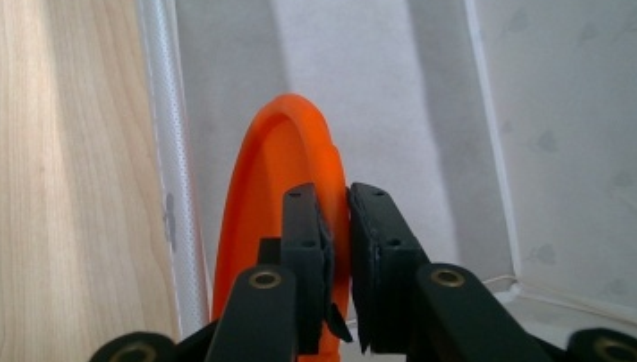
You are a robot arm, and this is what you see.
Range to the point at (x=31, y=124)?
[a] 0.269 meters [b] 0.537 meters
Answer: [a]
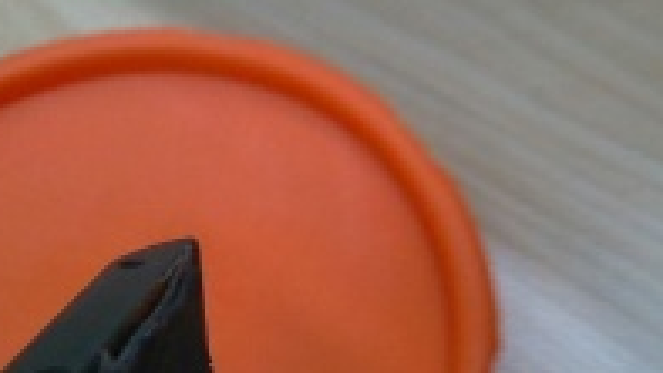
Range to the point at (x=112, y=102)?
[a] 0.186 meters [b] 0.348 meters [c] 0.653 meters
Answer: [a]
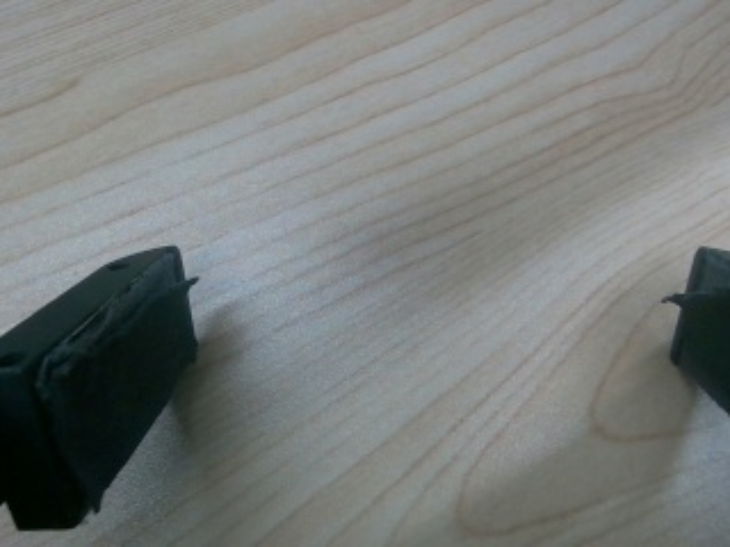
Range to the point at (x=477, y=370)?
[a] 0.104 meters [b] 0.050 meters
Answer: [a]
